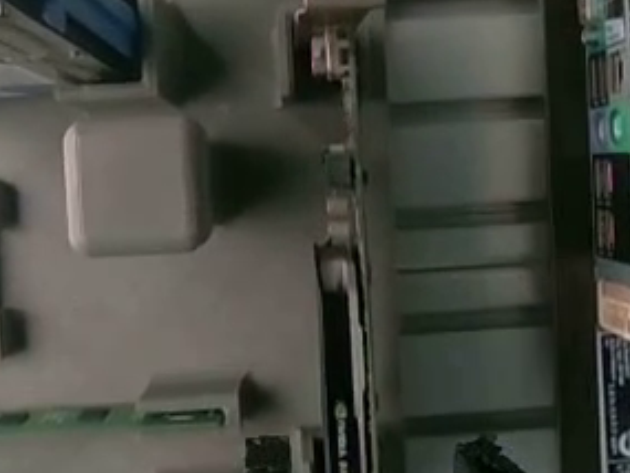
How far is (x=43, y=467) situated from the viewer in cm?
32.9

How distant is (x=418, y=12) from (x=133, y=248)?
0.182m

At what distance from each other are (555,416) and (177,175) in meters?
0.209

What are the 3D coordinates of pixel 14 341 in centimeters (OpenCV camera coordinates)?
(-11.1, 3.9, 32.5)

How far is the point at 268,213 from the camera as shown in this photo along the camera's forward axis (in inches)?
12.78

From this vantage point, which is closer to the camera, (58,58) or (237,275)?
(58,58)

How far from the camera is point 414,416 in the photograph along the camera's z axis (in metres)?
0.335

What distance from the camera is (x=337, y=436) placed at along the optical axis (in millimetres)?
254

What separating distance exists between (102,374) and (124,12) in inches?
5.33

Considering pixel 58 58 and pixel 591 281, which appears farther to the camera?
pixel 591 281

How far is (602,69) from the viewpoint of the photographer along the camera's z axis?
293 mm

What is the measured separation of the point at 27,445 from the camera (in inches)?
12.92

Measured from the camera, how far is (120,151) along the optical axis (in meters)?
0.182

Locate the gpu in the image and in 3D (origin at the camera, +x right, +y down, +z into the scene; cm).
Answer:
(341,390), at (0.8, 4.4, 25.2)

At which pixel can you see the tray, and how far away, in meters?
(74,345), 0.326 meters

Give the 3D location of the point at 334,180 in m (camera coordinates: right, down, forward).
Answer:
(0.006, -0.017, 0.256)

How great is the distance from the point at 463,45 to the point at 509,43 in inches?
0.70

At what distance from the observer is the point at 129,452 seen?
1.079 feet
